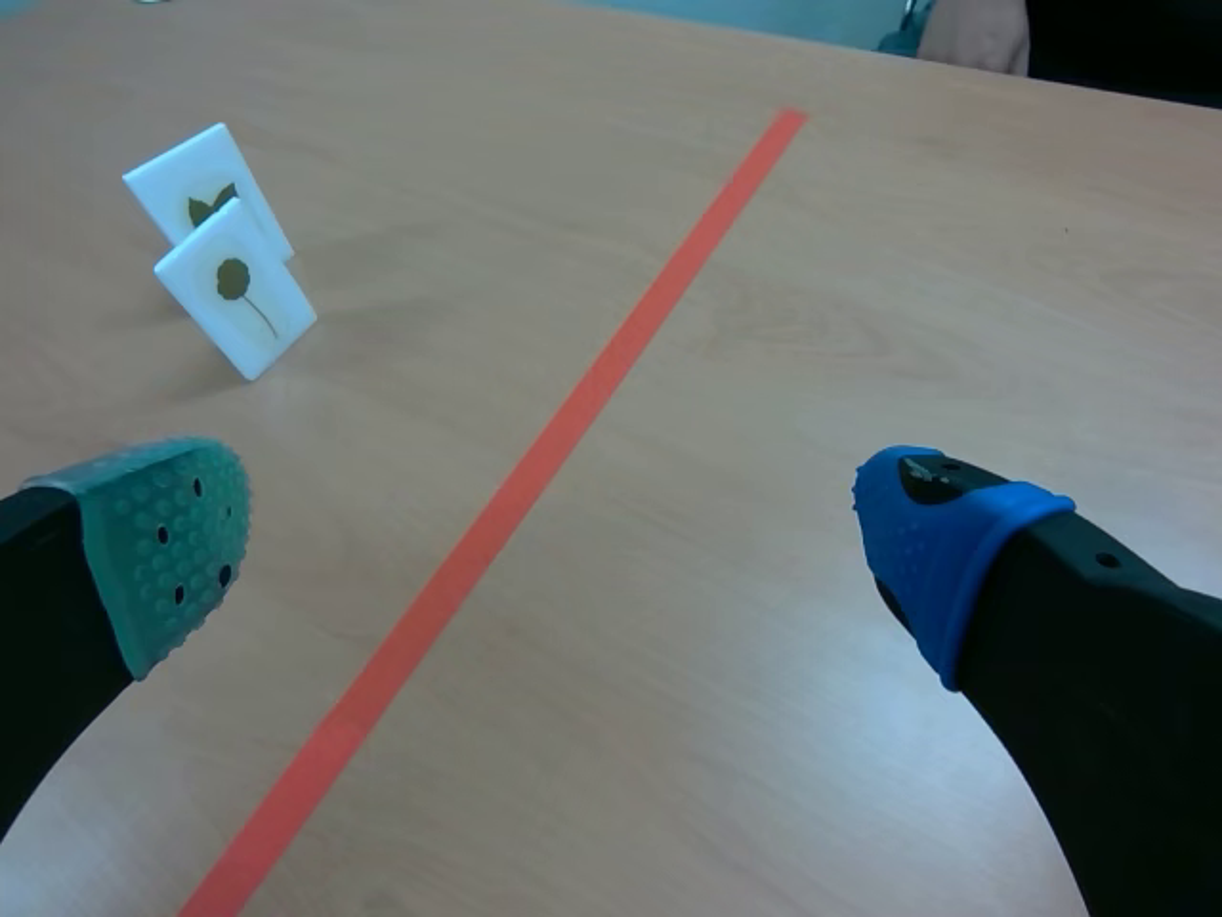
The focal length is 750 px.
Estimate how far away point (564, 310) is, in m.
0.44
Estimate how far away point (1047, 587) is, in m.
0.08
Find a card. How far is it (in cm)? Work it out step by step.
Position in the image: (226, 276)
Edge pixels: (201, 324), (277, 258)
Size in pixels = sqrt((277 - 201)**2 + (324 - 258)**2) = 101 px
Actual size ~ 5.7 cm
Distance = focal length * actual size / size in pixels = 750 * 5.7 / 101 = 42.3 cm
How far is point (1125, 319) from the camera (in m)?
0.40
